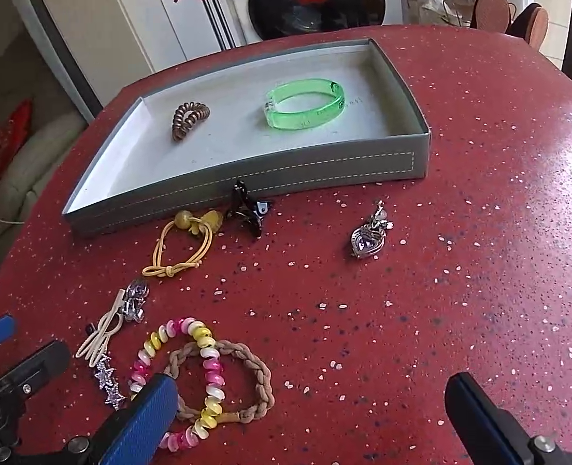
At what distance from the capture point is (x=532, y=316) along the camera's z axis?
0.404ft

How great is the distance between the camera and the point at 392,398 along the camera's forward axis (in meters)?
0.121

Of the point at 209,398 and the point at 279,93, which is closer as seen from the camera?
the point at 209,398

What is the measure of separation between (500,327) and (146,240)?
238 mm

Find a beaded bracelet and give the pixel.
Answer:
[193, 378]

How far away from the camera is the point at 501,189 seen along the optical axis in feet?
0.584

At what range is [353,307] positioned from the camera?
0.154m

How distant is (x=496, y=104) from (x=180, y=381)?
342 mm

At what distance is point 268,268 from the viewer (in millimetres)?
182

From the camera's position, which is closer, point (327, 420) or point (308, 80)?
point (327, 420)

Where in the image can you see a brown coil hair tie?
[189,120]

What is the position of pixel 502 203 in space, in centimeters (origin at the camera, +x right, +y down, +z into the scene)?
(13.7, -2.4, 17.1)

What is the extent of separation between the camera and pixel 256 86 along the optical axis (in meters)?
0.338

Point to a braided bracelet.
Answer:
[245, 378]

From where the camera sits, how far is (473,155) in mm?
203

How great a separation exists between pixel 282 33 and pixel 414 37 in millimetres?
871

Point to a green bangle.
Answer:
[306, 103]

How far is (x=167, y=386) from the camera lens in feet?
0.316

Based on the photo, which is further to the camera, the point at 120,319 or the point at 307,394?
the point at 120,319

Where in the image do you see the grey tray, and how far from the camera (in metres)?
(261, 174), 0.200 metres

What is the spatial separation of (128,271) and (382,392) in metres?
0.188

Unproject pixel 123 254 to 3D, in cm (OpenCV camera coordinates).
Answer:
(-12.7, 1.3, 22.6)

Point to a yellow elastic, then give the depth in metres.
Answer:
[179, 247], 0.212 metres
